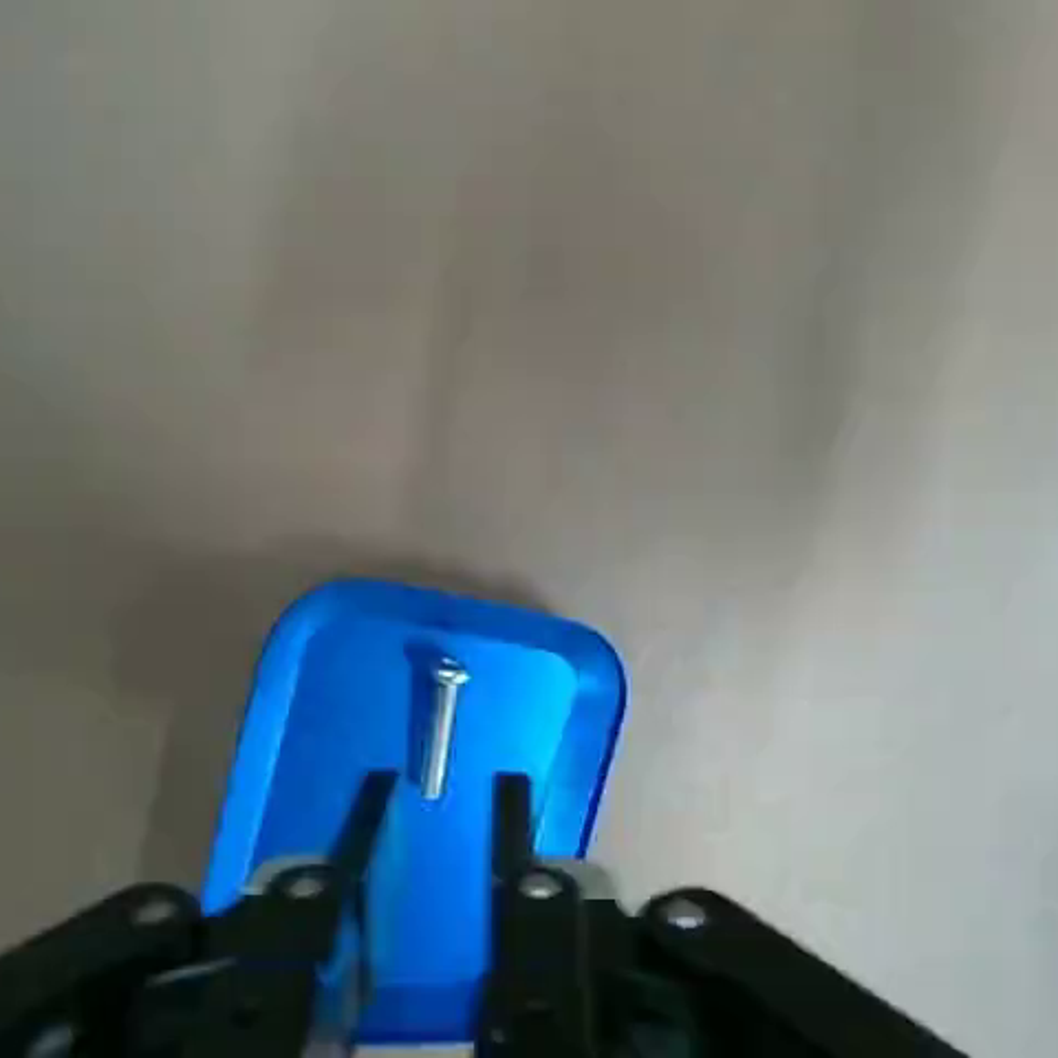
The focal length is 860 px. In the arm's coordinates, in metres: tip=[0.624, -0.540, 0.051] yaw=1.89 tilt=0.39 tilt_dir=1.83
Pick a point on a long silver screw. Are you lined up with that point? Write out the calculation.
Long silver screw: pixel (437, 721)
Where the gripper would land: (403, 753)
Error right in the picture ≈ 0.008 m
Error up in the picture ≈ 0.007 m
Picture right, in the arm's axes = (cos(yaw), sin(yaw)) = (cos(1.89), sin(1.89)) = (-0.314, 0.949)
Picture up, in the arm's axes = (-sin(yaw), cos(yaw)) = (-0.949, -0.314)
Move = error right × picture right + error up × picture up = 0.008 × (-0.314, 0.949) + 0.007 × (-0.949, -0.314) = (-0.009, 0.005) m
Target = tip + move = (0.624, -0.540) + (-0.009, 0.005) = (0.615, -0.535) m
Length of the move = √((-0.009)² + 0.005²) = 0.010 m
Lined up (within 0.02 m)? 0.010 < 0.02, so yes
